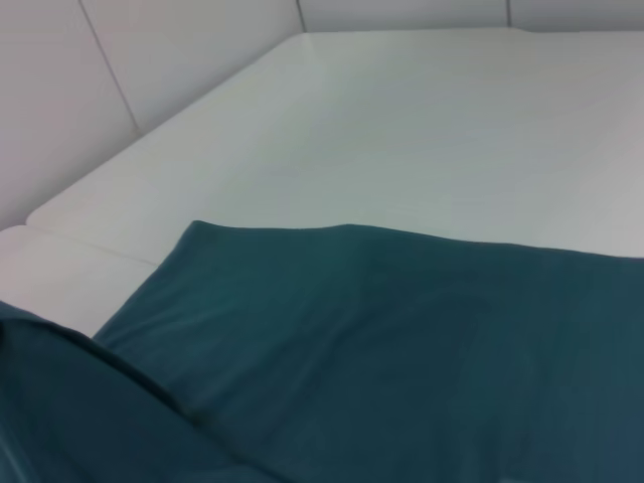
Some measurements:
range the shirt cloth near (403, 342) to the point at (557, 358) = 10.1 cm
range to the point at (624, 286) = 41.9 cm
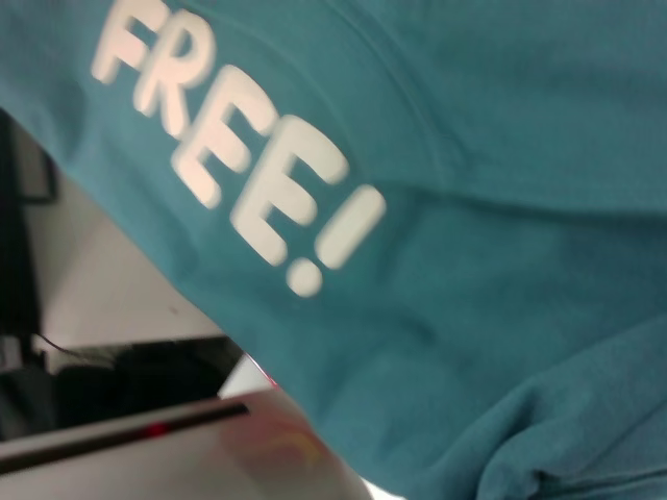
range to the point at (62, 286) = 54.2 cm
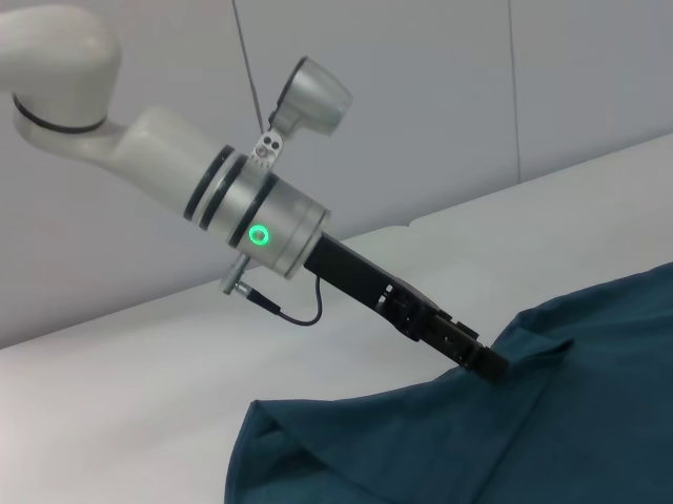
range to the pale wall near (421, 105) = 85.6 cm
